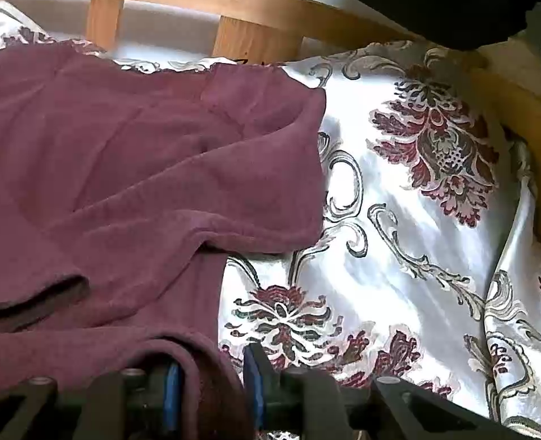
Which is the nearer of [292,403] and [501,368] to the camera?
[292,403]

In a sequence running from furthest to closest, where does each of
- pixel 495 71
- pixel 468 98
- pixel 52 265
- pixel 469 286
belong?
pixel 495 71, pixel 468 98, pixel 469 286, pixel 52 265

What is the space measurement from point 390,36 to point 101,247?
1.635 ft

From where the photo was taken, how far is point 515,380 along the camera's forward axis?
0.185 metres

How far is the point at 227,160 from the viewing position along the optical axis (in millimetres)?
329

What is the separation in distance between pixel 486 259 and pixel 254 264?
0.643 feet

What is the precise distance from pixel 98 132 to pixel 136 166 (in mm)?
56

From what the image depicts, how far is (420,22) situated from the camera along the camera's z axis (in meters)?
0.342

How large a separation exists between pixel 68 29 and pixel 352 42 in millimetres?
412

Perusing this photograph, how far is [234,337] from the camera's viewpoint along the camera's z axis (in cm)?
23.4

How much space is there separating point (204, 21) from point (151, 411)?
1.865 feet

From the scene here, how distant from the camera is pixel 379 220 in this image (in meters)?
0.319

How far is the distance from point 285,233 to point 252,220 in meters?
0.026

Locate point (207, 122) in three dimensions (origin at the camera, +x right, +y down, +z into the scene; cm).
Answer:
(-5.7, -9.0, 37.8)

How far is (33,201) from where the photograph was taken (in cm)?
28.2

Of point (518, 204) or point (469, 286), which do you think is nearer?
point (469, 286)

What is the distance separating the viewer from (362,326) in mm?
245

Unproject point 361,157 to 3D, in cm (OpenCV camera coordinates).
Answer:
(8.0, -5.4, 35.6)

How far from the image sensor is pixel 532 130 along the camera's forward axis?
403 millimetres

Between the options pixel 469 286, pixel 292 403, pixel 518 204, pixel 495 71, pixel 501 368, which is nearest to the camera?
pixel 292 403

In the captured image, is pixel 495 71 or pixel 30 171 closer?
pixel 30 171

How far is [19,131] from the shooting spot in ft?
1.084

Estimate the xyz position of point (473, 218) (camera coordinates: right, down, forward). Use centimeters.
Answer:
(18.2, -0.5, 34.5)
